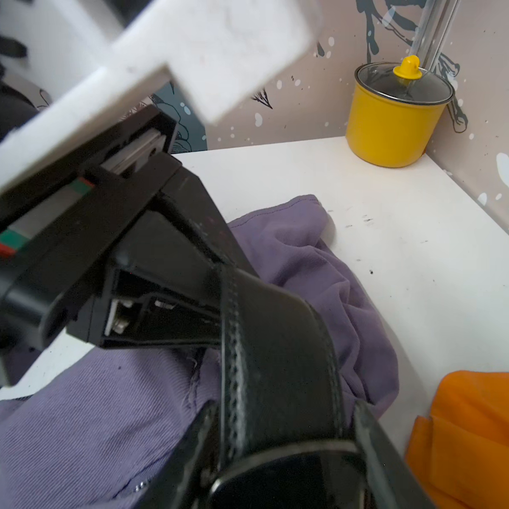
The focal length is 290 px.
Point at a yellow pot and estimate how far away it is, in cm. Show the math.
Position in the image: (390, 119)
Edges: (355, 86), (432, 134)
Span in pixels = √((432 − 355)² + (134 − 86)²) = 91 px
True span ≈ 16.0 cm
Depth = focal length × true span ÷ span in pixels = 290 × 16.0 ÷ 91 = 51.0 cm
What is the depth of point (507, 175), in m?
0.494
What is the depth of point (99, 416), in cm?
14.8
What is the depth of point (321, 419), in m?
0.077
